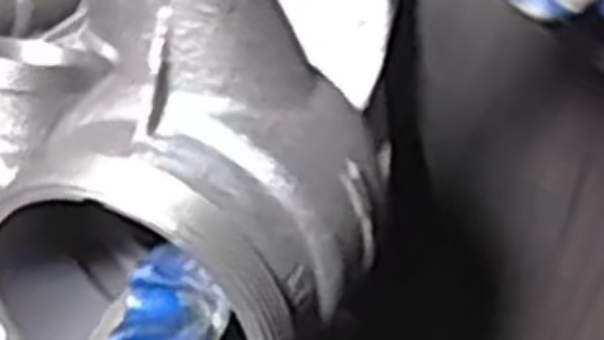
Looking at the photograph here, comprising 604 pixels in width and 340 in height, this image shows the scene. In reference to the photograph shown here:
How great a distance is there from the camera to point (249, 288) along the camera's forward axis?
26.2 centimetres

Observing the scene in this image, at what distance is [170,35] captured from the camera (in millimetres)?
270

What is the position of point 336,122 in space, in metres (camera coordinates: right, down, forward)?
(0.008, -0.011, 0.292)

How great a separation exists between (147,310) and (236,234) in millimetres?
47

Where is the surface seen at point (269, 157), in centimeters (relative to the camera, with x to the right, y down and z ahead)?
(-0.7, -0.3, 27.5)

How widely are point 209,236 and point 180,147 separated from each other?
0.023 m

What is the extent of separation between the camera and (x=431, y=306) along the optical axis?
0.652 metres

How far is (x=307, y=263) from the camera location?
0.278 meters

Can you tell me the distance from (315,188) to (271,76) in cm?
2.7

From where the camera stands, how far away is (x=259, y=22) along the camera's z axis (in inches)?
10.84

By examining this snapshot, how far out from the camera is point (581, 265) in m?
0.471

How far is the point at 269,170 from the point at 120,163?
33 millimetres

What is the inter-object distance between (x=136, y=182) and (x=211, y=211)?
1.7 centimetres

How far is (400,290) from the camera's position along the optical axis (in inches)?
26.78

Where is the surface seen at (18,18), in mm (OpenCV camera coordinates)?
(-130, -70, 564)

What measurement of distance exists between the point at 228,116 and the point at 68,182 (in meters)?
0.039

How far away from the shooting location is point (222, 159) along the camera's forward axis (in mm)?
270

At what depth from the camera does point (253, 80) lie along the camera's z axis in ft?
0.903
